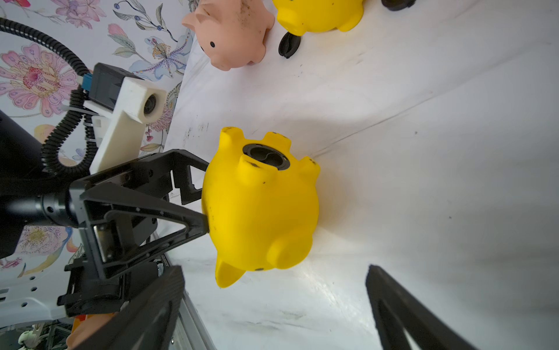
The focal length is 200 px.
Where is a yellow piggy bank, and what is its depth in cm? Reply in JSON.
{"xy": [259, 190], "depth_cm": 12.9}
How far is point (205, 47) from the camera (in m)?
0.29
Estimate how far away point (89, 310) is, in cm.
30.8
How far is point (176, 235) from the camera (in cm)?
15.1
